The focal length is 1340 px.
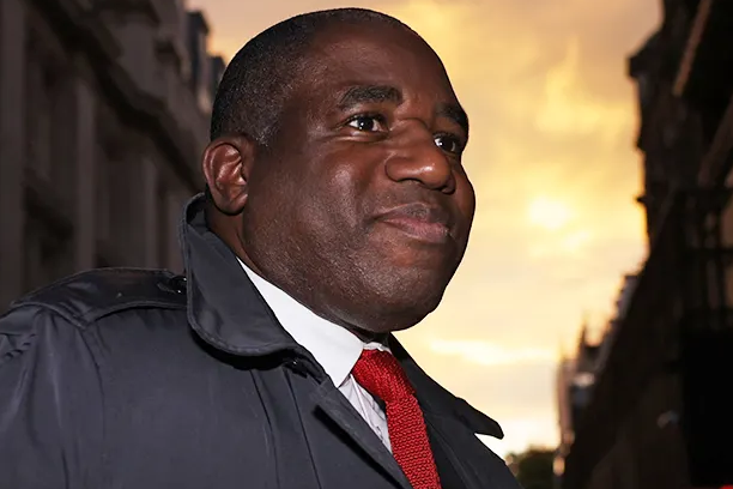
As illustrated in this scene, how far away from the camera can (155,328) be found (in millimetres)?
1714

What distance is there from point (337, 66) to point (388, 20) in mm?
147

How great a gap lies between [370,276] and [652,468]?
520 inches

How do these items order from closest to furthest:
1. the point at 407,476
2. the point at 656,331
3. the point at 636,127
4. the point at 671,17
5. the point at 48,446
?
the point at 48,446
the point at 407,476
the point at 656,331
the point at 671,17
the point at 636,127

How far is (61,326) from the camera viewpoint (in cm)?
162

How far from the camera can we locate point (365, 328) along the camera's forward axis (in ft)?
6.45

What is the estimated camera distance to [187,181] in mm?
44749

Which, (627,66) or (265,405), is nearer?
(265,405)

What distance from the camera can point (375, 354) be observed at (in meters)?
2.03

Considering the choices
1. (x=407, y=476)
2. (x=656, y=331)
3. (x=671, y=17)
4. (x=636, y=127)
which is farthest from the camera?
(x=636, y=127)

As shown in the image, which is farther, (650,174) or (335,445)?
(650,174)

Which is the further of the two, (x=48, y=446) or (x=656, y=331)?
(x=656, y=331)

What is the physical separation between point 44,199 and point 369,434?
98.9 feet

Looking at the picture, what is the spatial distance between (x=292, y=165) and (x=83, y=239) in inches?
1256

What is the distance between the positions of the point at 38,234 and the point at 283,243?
30.3 meters

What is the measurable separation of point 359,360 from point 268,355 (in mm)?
313

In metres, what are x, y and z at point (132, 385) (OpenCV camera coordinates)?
(-0.28, 0.17, 1.60)

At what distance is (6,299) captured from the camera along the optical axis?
89.0 feet

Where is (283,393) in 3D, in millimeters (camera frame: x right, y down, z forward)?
(-107, 192, 1714)

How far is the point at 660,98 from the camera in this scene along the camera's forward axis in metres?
37.4

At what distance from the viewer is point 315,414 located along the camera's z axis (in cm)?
170

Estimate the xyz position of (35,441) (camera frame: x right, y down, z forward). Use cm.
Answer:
(-37, 22, 148)

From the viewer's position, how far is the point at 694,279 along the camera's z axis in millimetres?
12393
